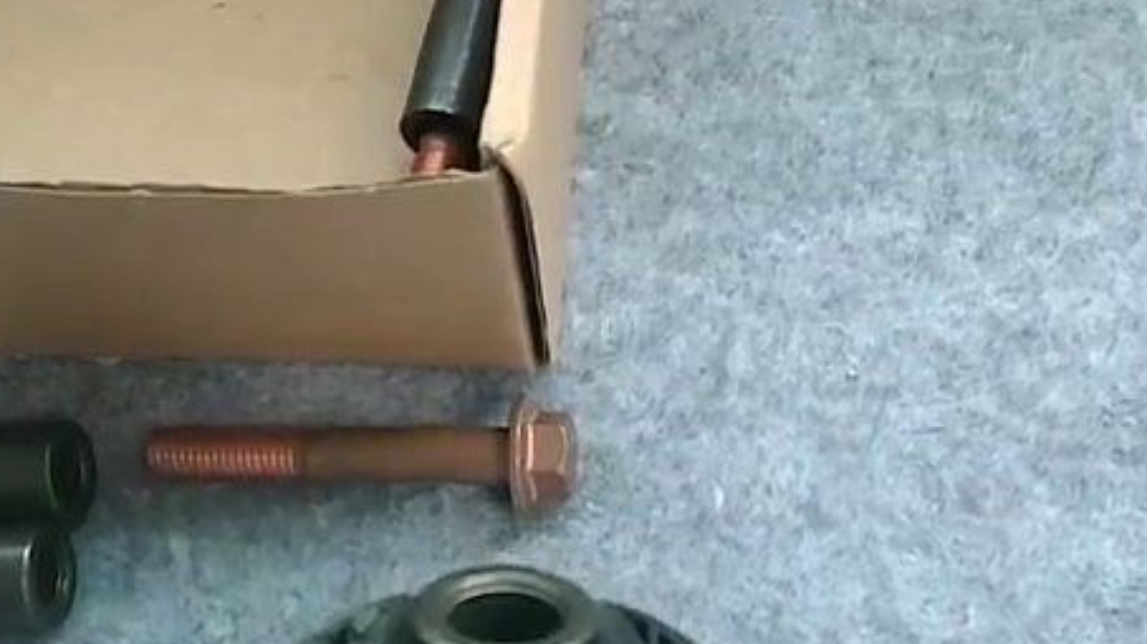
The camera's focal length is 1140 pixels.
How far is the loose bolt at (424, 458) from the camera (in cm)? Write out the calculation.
Physical size ≈ 7.5 cm
Opposite edges: (145, 458), (577, 458)
Size in the image = 577 - 145 = 432 px
Depth = focal length · physical size / size in the image = 1140 · 7.5 / 432 = 19.8 cm
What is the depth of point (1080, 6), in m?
0.238
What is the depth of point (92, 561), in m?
0.205
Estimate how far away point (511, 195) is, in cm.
15.9
